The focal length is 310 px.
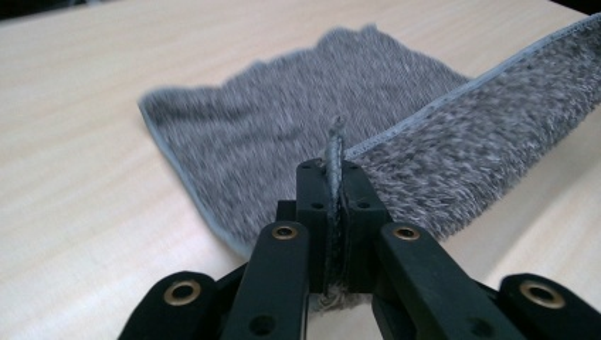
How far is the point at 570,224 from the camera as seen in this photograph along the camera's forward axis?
0.20 meters

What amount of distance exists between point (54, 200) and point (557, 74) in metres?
0.31

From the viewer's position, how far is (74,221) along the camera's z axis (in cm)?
17.6

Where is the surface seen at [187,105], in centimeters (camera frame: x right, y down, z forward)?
(-8.7, -5.0, 23.7)

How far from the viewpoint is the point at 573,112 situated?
177mm

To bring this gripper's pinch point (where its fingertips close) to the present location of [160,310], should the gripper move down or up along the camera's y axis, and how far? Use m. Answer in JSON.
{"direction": "down", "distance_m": 0.017}

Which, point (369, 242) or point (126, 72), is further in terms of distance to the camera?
point (126, 72)

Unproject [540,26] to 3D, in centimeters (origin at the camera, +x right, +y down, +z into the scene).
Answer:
(29.2, -17.6, 37.2)

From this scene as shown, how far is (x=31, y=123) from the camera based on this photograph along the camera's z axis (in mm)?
219

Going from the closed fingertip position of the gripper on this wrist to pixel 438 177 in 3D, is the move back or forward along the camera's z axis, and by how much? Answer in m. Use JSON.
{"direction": "forward", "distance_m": 0.025}

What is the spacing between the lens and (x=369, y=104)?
0.26 m

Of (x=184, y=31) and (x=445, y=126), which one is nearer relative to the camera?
(x=445, y=126)

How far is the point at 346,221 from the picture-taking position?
81 mm

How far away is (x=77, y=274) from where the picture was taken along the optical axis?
0.16 m

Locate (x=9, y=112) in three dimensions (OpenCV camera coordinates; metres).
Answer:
(-0.214, -0.042, 0.224)

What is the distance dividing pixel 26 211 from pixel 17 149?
0.06m

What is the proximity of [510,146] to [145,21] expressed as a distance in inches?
13.47

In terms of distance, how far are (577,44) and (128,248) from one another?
298 millimetres

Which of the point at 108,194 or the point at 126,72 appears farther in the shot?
the point at 126,72

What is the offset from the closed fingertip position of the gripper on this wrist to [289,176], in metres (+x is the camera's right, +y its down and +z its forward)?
(-0.017, -0.003, 0.093)

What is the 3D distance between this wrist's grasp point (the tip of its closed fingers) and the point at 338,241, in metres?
0.03

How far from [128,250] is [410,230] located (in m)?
0.16

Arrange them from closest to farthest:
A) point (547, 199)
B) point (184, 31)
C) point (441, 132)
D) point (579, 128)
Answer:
point (441, 132)
point (547, 199)
point (579, 128)
point (184, 31)

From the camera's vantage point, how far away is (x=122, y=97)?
24.3cm

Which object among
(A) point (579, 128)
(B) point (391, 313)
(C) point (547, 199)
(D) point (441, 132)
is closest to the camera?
(B) point (391, 313)

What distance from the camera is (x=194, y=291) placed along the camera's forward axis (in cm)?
5.9

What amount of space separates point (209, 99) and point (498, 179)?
0.665 ft
